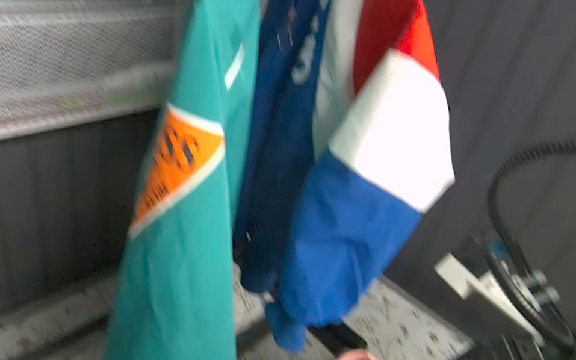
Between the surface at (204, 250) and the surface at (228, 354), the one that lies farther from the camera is the surface at (228, 354).
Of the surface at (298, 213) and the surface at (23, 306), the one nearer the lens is the surface at (298, 213).
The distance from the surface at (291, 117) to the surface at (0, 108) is 309 mm.
